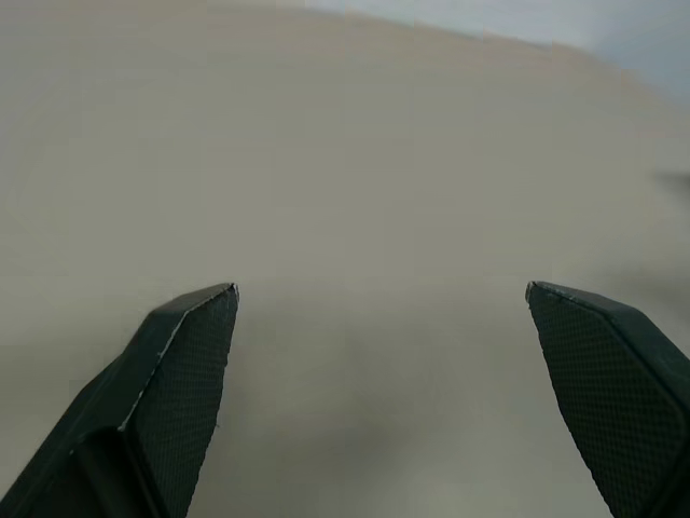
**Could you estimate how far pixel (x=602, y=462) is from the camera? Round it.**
7 centimeters

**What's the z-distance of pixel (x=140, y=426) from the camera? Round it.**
6 centimeters

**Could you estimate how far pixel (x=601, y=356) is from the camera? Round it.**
7 centimeters

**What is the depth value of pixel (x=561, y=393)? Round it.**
9 centimeters

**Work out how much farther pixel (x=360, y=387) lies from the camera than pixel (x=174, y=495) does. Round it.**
7 centimeters

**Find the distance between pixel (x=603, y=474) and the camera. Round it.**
7 centimeters

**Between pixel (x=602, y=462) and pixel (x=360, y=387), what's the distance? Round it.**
8 centimeters

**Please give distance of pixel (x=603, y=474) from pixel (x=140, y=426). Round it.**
8 centimeters

